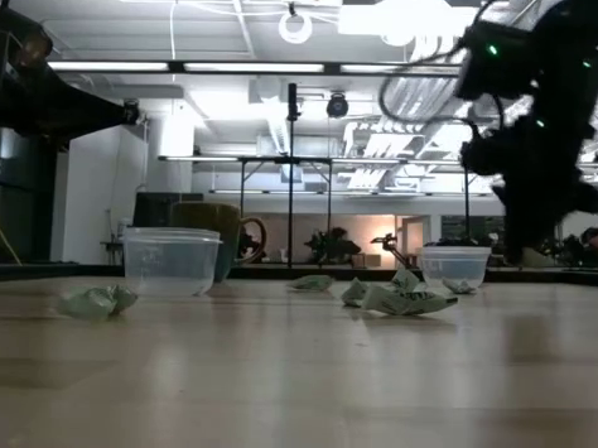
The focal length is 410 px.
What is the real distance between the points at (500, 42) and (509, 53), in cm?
1.4
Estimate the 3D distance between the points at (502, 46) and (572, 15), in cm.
5.9
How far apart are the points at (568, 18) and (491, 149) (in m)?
0.145
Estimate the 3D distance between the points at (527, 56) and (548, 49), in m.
0.027
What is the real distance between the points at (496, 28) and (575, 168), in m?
0.157
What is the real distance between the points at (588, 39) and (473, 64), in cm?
11.4
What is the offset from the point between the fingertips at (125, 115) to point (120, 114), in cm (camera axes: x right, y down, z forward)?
0.2, 0.3, -1.5
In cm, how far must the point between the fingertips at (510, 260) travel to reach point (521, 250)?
1.8
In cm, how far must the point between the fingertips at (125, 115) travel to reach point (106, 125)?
2.5
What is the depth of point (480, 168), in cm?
35.8
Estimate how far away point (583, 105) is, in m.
0.376
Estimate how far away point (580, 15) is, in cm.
37.0
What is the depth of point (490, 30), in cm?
40.7
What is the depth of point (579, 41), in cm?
39.9
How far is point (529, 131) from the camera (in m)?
0.396
